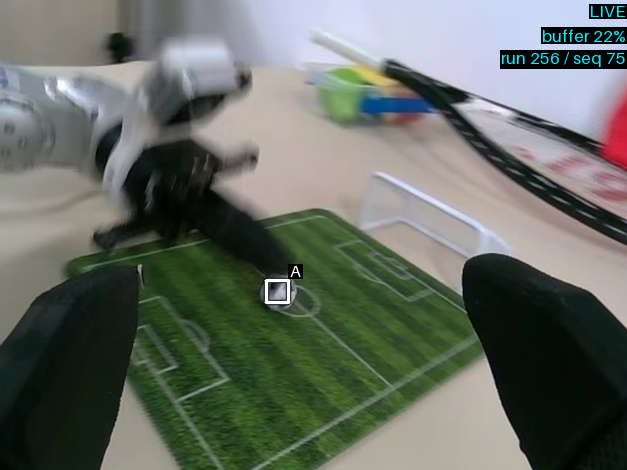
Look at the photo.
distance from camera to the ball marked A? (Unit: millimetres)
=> 284
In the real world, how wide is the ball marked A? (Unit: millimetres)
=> 22
